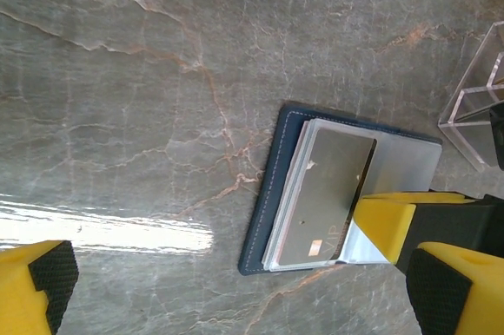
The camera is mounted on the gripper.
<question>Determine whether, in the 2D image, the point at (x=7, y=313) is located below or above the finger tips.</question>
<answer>In the 2D image, the point at (x=7, y=313) is below the finger tips.</answer>
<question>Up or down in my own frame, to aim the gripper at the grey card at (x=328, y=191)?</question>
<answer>Move down.</answer>
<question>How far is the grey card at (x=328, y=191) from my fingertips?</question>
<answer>Looks like 0.126 metres.</answer>
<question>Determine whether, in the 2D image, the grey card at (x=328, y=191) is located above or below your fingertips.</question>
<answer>In the 2D image, the grey card at (x=328, y=191) is above the fingertips.</answer>
